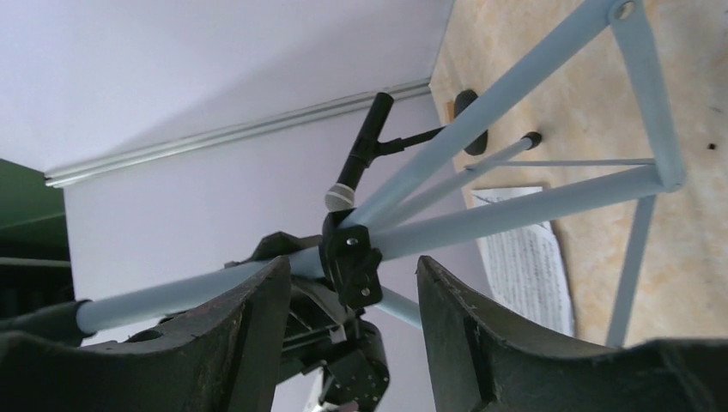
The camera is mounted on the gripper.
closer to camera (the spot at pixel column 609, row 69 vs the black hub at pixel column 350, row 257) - the black hub at pixel column 350, row 257
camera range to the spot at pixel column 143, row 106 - 0.718 m
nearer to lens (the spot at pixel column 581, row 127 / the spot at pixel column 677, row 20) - the spot at pixel column 677, row 20
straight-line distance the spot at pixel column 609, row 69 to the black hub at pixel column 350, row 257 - 0.279 m
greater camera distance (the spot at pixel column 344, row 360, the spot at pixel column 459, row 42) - the spot at pixel column 459, row 42
